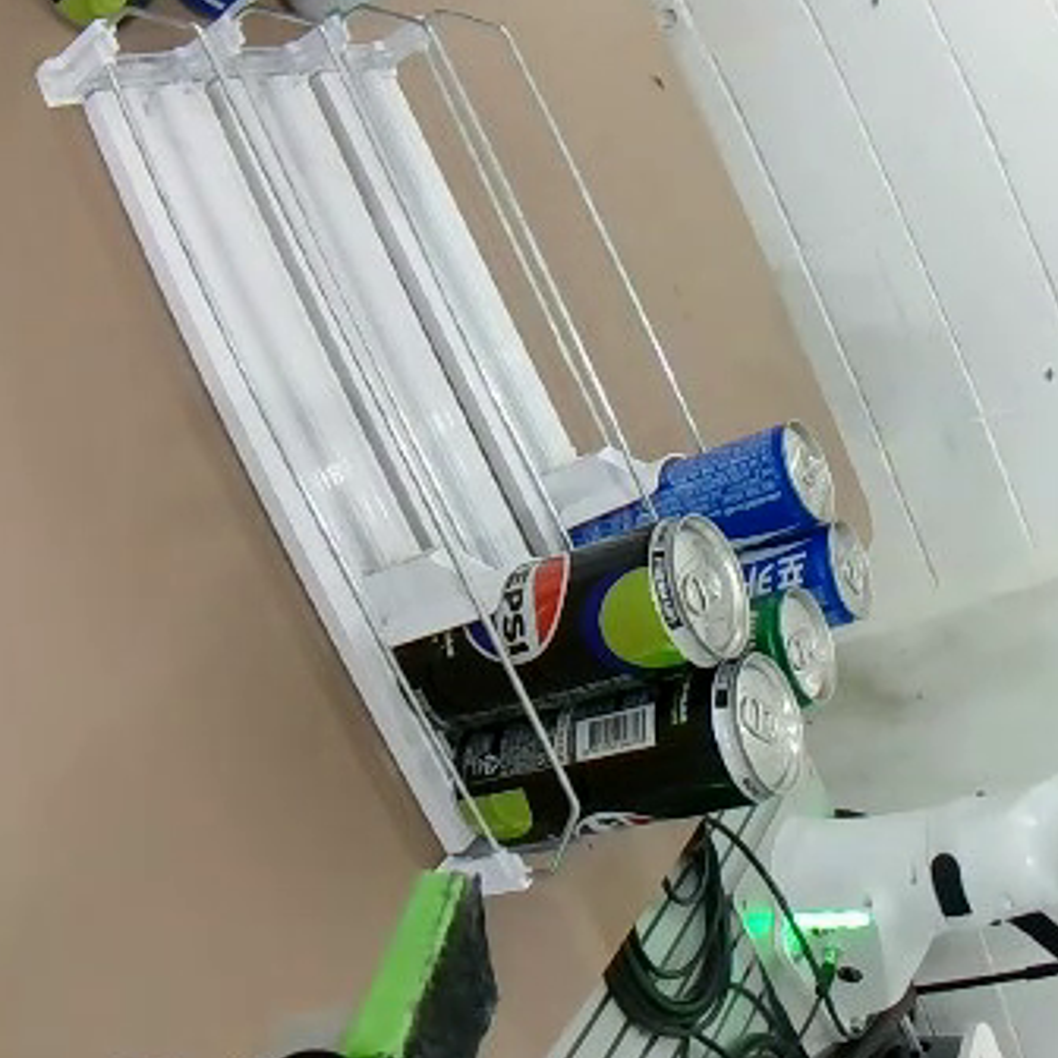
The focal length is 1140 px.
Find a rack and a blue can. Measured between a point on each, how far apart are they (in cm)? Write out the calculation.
Rack: at (319, 262), depth: about 46.9 cm
Blue can: at (766, 483), depth: about 52.2 cm
Offset across the image: about 21.7 cm
Depth offset = 52.2 - 46.9 = 5.3 cm
Total distance = sqrt(offset across the image^2 + depth offset^2) = sqrt(21.7^2 + 5.3^2) = 22.3 cm
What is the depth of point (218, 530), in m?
0.41
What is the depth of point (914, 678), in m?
2.06
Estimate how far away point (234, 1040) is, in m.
0.35
